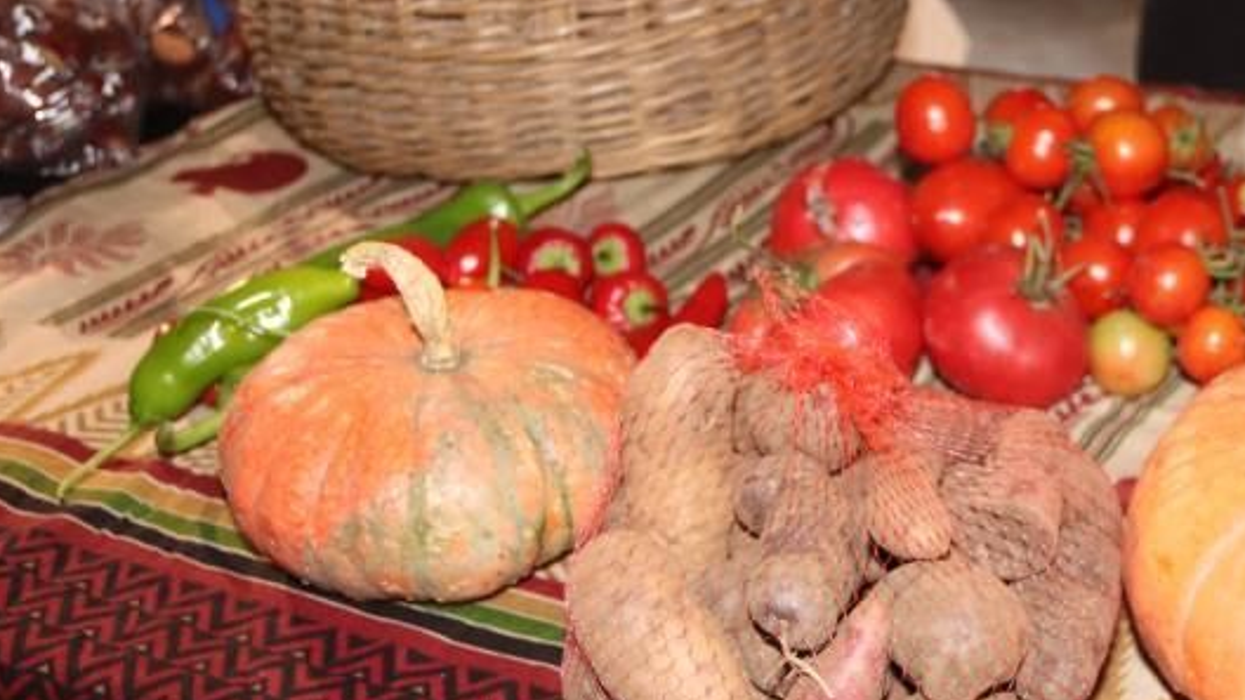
width of the green-streaked pumpkin at (427, 439) in scene (millimeters) = 179
